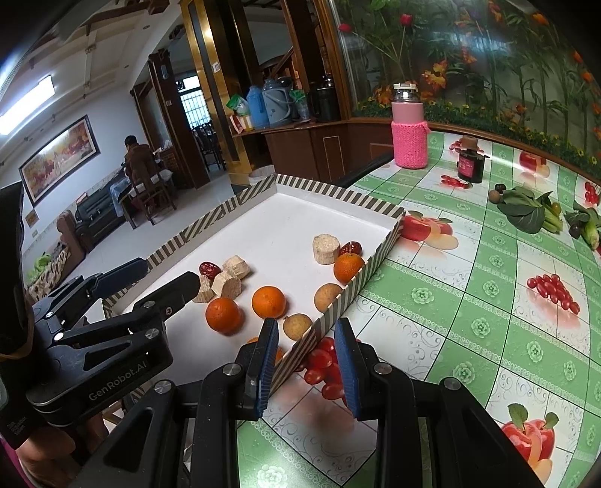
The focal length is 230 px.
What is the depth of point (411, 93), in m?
0.33
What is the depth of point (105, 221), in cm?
294.2
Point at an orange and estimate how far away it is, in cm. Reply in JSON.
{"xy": [268, 298], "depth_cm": 20.1}
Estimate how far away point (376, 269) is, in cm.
23.9
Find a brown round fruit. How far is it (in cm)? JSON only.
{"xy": [328, 292], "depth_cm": 19.5}
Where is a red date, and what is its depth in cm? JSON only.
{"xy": [207, 268], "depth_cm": 24.9}
